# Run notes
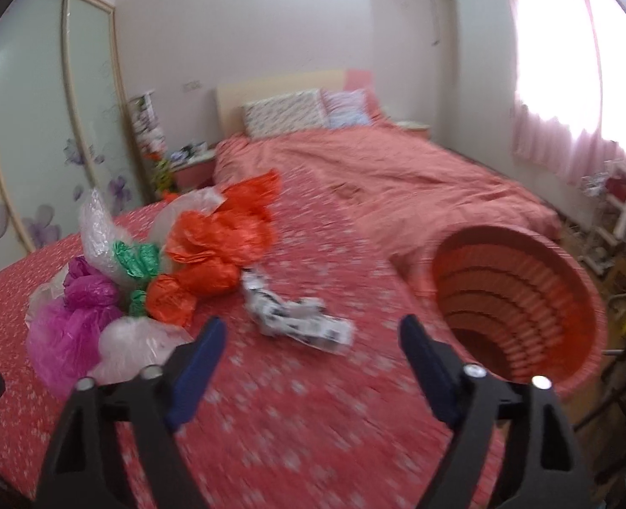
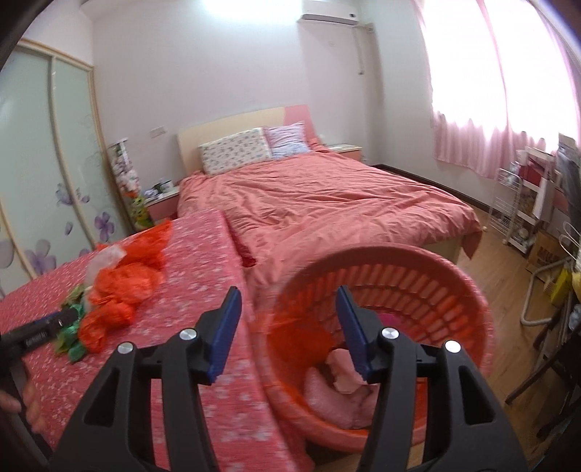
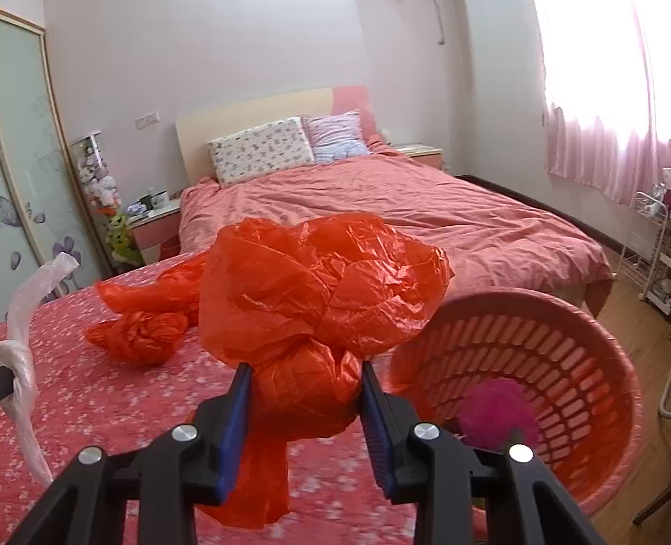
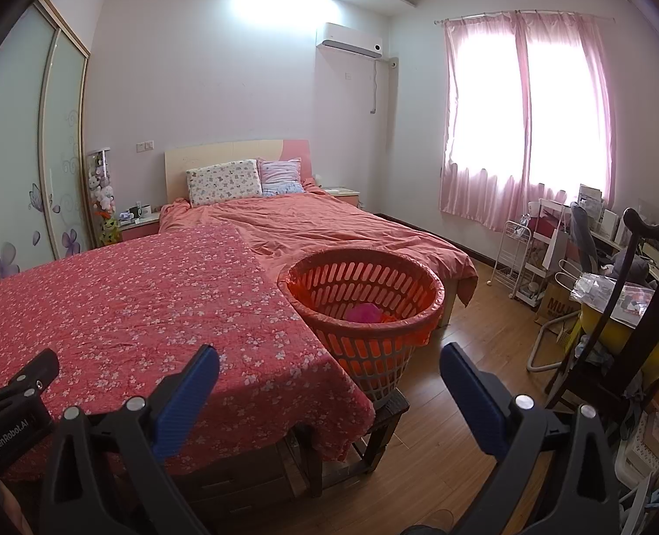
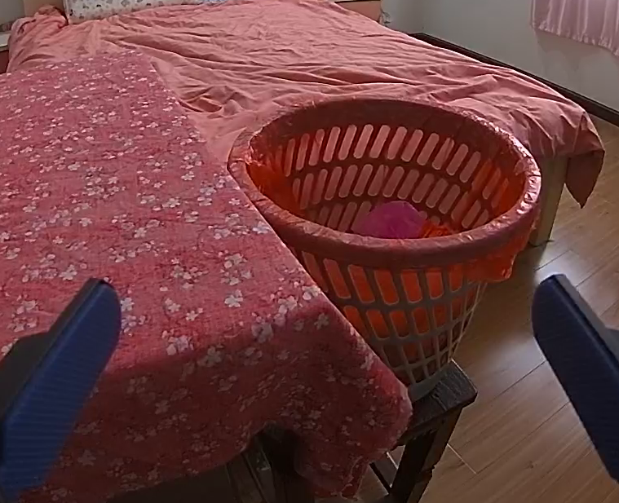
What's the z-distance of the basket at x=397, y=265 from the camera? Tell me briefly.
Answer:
Depth: 33.6 centimetres.
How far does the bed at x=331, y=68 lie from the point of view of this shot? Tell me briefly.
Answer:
Close to 136.7 centimetres.
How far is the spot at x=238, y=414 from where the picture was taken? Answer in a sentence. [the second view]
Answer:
It's about 13.3 centimetres away.
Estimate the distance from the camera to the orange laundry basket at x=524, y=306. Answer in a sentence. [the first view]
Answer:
It's about 32.3 centimetres away.
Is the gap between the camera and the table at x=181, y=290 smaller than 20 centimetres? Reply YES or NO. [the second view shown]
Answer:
NO.
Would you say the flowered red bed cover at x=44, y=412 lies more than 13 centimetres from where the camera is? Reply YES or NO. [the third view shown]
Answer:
YES.
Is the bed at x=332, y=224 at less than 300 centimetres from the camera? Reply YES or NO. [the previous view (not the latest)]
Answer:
YES.
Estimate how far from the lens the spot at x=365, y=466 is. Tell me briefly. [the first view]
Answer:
11.8 centimetres from the camera.
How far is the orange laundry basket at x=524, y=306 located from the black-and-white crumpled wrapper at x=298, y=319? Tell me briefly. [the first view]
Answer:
Around 38.3 centimetres.
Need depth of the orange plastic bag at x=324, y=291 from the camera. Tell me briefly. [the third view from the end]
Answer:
About 11.8 centimetres.
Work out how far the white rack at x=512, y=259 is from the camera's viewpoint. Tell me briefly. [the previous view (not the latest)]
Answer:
200.4 centimetres from the camera.
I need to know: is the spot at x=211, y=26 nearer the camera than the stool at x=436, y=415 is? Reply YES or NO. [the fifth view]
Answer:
NO.
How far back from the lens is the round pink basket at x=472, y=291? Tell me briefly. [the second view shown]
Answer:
Around 19.9 centimetres.
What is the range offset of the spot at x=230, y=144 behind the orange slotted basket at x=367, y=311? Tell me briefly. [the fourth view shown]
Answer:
166.8 centimetres farther.
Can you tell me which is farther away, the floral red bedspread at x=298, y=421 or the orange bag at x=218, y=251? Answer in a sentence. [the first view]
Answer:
The orange bag is more distant.
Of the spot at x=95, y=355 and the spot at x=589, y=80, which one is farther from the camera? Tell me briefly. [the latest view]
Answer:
Looks like the spot at x=589, y=80.
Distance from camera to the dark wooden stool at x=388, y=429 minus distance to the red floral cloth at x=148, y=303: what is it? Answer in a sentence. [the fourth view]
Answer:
The dark wooden stool at x=388, y=429 sits 21.3 centimetres further back.
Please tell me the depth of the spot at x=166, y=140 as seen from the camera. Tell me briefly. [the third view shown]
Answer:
Looks like 199.7 centimetres.
